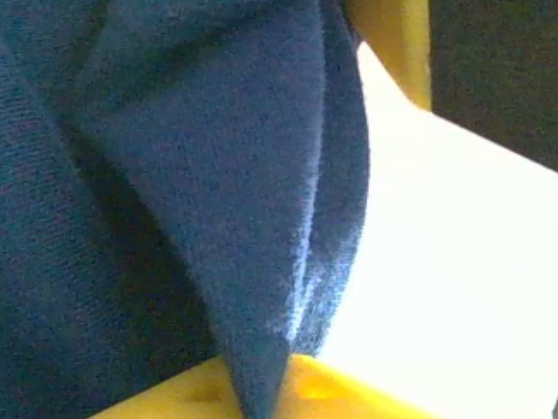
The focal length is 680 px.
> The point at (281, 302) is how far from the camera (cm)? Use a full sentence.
The point at (281, 302) lies at roughly 8.4 cm from the camera.
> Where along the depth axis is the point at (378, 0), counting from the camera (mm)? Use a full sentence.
From the viewpoint of this photo, the point at (378, 0) is 131 mm away.
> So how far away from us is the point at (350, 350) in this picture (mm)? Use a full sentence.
The estimated depth of the point at (350, 350) from the camera is 203 mm.
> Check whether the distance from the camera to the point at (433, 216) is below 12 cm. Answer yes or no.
No
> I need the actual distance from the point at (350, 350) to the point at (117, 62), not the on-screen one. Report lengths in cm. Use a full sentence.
In the real scene, the point at (350, 350) and the point at (117, 62) are separated by 11.8 cm, point to point.
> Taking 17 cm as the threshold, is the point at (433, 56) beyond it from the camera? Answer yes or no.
No
